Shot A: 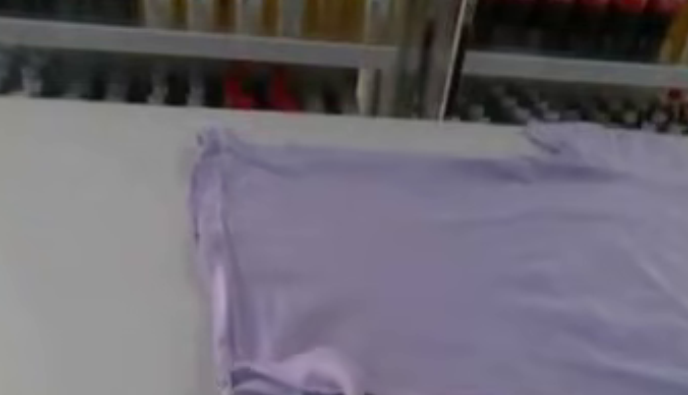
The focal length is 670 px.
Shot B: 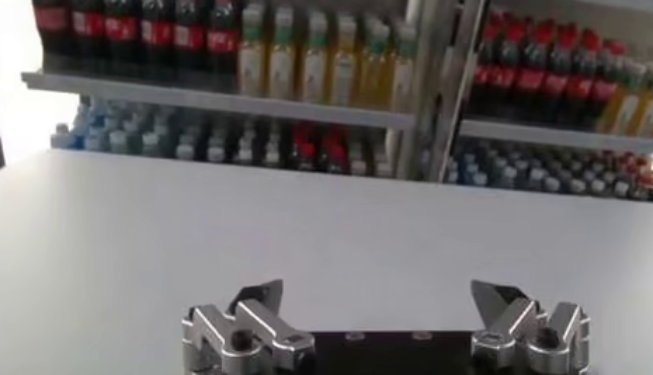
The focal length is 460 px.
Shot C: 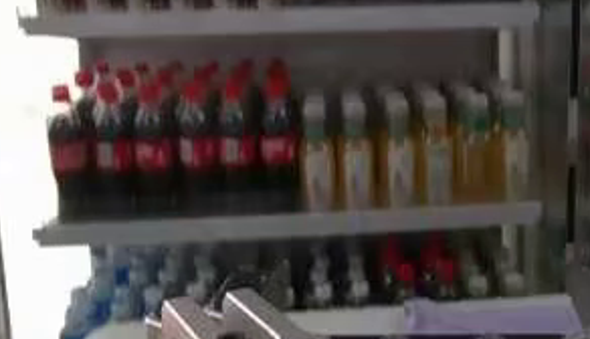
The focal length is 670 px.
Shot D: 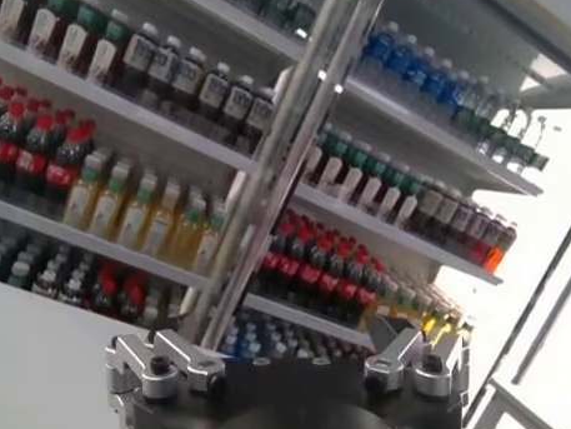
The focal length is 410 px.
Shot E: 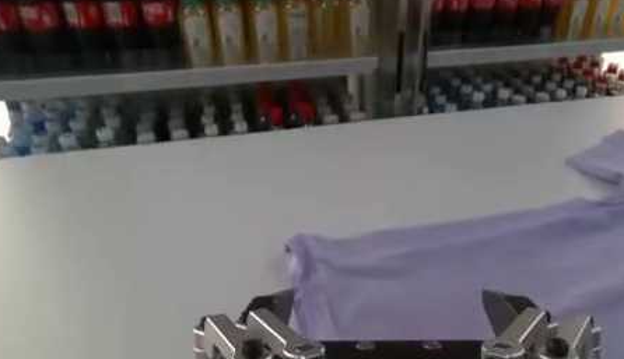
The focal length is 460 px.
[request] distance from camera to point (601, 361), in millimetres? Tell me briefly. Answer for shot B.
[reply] Its depth is about 373mm.
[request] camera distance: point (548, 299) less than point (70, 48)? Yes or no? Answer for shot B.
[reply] Yes.
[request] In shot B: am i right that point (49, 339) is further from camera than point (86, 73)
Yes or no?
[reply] No.
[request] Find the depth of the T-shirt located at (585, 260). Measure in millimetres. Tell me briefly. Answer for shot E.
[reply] Estimated at 352mm.
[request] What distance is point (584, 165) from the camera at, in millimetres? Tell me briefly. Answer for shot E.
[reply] About 479mm from the camera.
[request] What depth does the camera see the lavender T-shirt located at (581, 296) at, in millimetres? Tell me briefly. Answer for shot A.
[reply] Close to 434mm.
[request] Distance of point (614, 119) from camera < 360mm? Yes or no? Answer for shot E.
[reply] No.
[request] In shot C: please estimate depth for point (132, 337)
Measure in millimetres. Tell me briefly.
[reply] Its depth is about 498mm.
